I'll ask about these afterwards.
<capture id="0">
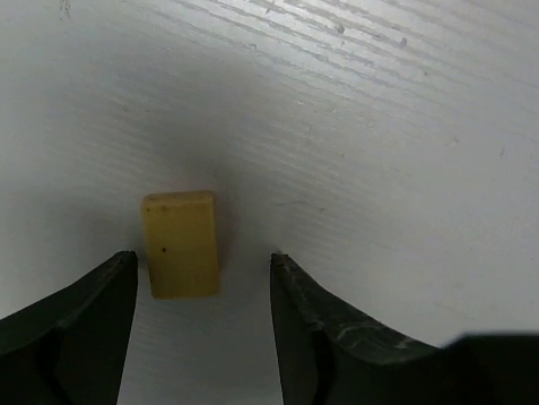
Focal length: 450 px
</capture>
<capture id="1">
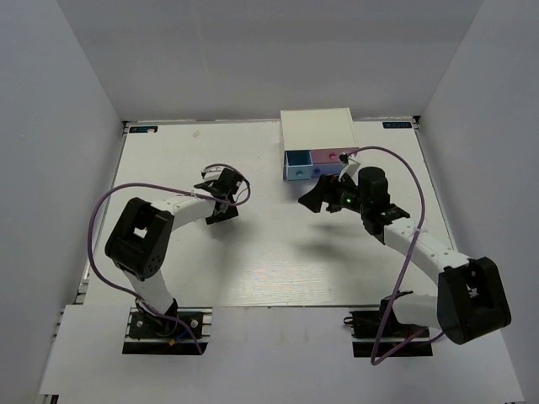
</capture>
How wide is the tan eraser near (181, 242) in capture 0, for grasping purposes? 2.2 centimeters
